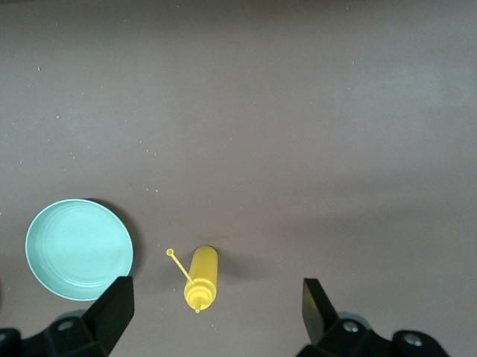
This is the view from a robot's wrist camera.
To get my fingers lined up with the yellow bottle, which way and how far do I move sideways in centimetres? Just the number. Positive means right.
-4.2

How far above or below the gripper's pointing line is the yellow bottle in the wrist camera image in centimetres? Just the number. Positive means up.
-12.1

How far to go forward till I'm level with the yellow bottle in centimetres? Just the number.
23.4

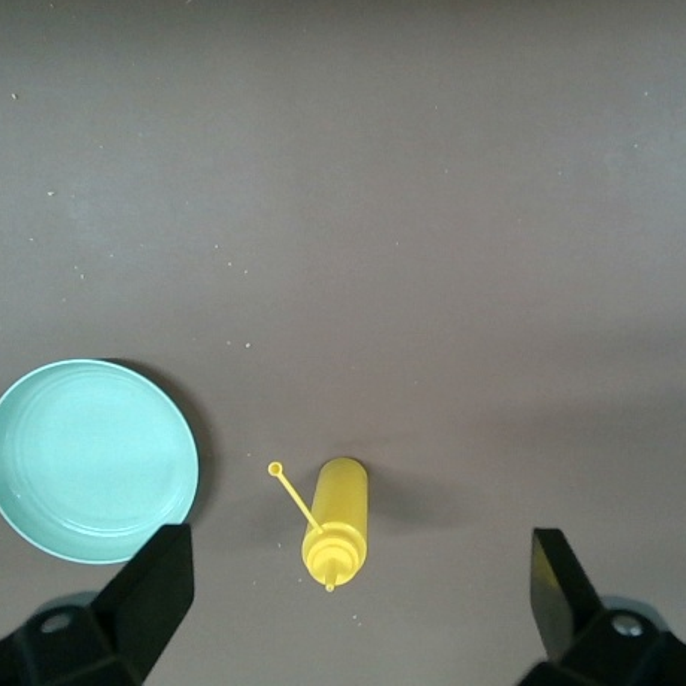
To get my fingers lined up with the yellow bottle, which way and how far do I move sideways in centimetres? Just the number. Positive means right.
-3.8

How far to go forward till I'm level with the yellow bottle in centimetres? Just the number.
23.4

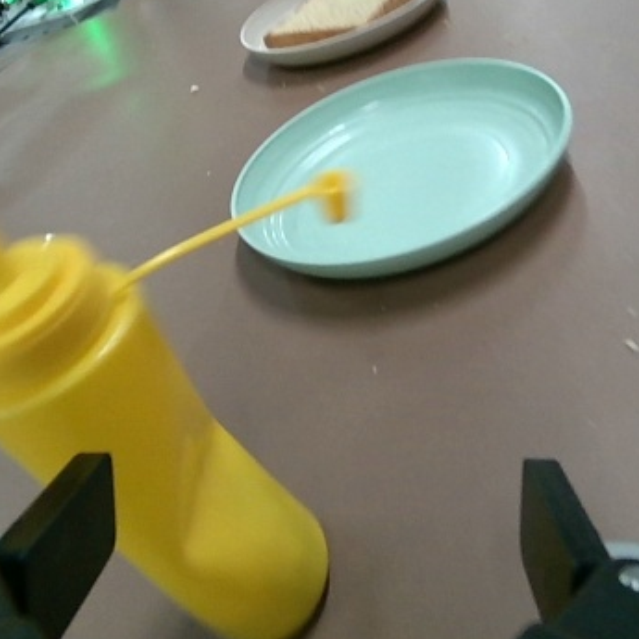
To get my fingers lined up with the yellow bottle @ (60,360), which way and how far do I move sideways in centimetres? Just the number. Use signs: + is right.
-5.3

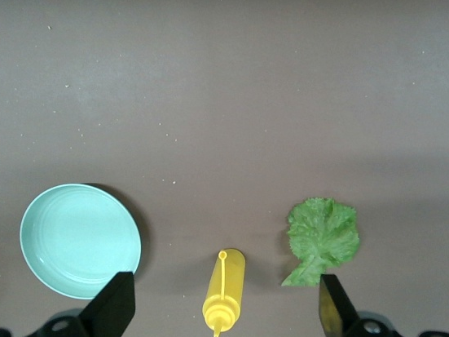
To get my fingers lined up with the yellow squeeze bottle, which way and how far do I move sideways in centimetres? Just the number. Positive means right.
-2.2

